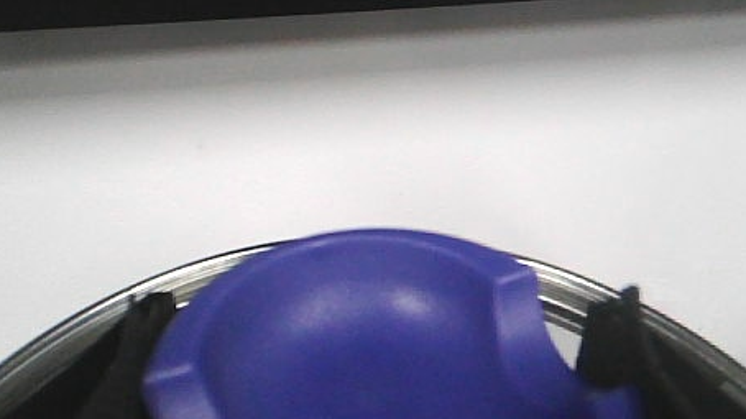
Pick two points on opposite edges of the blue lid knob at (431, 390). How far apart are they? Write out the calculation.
Actual span ≈ 5.3 cm
Endpoints: (145, 390), (625, 390)
Span in pixels = 625 − 145 = 480 px
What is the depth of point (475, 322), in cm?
10.4
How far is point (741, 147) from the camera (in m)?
0.473
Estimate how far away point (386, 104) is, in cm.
41.7
